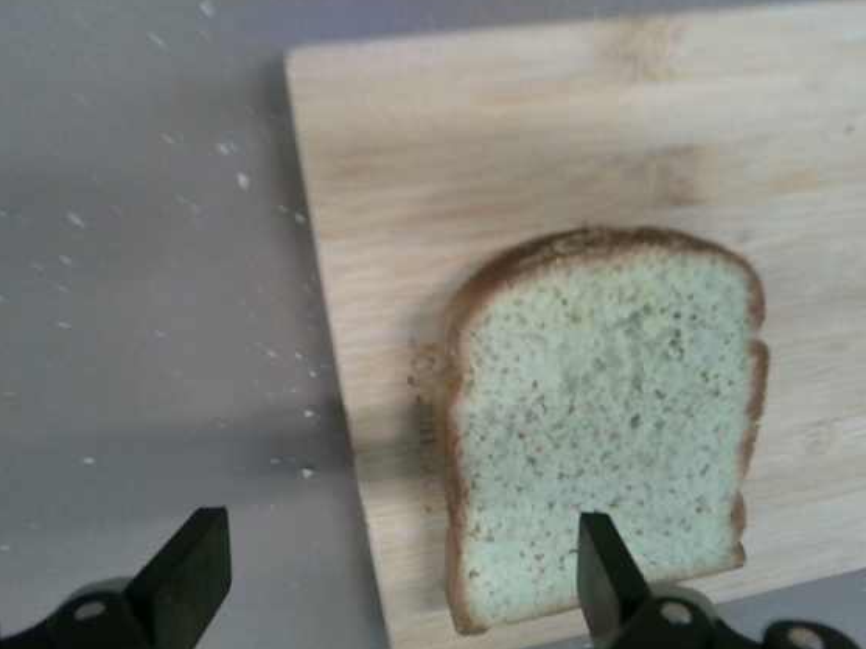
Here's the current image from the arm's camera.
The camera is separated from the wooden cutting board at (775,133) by 18 centimeters.
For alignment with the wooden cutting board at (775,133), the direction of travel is right.
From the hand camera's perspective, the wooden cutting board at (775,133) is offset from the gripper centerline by 11 centimeters up.
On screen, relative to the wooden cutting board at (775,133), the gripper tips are lower.
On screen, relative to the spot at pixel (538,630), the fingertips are higher.
